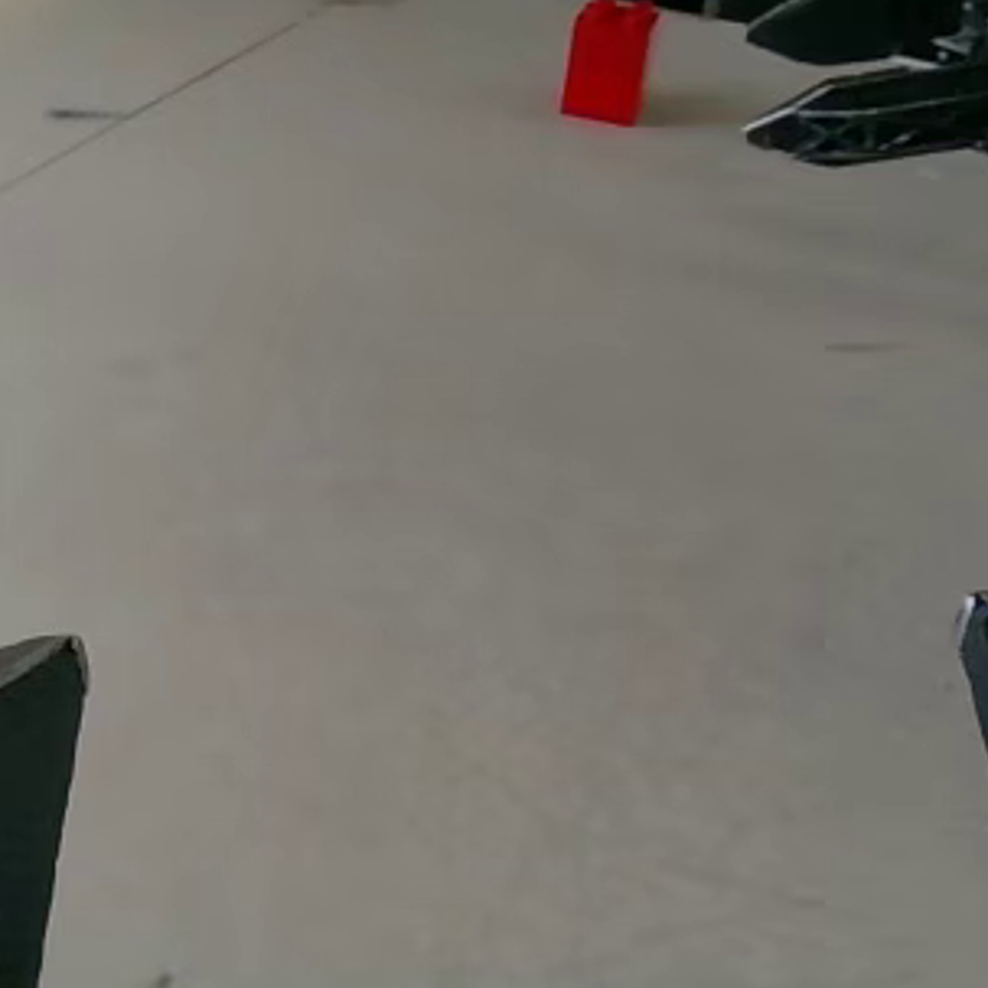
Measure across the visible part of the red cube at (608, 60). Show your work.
Actual size ≈ 4.7 cm
Endpoints: (597, 122), (619, 1)
Apparent size = sqrt((619 - 597)^2 + (122 - 1)^2) = 123 px
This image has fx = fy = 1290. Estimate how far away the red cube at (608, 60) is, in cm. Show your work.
Distance = focal length * actual size / apparent size = 1290 * 4.7 / 123 = 49.3 cm
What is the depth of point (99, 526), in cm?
30.5
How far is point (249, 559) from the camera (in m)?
0.298
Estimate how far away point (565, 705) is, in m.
0.266
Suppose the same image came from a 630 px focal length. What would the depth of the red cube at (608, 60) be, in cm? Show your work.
Distance = focal length * actual size / apparent size = 630 * 4.7 / 123 = 24.1 cm
